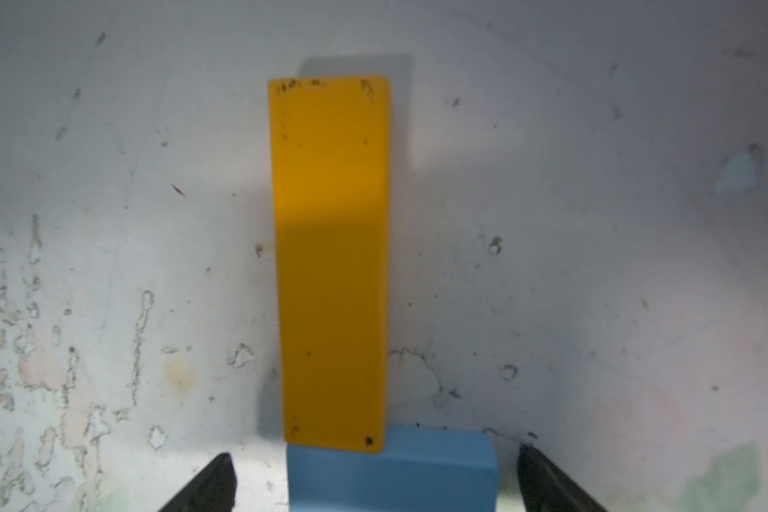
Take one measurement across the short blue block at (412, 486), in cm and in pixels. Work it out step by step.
True size: about 5.8 cm
Opposite edges: (288, 476), (496, 494)
Size in pixels = sqrt((496 - 288)^2 + (494 - 476)^2) = 209 px
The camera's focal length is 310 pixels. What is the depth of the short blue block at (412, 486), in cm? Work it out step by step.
Distance = focal length * true size / size in pixels = 310 * 5.8 / 209 = 8.6 cm
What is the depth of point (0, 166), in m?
0.106
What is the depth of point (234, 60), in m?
0.088
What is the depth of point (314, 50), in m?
0.085
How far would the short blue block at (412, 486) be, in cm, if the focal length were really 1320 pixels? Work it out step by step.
Distance = focal length * true size / size in pixels = 1320 * 5.8 / 209 = 36.6 cm
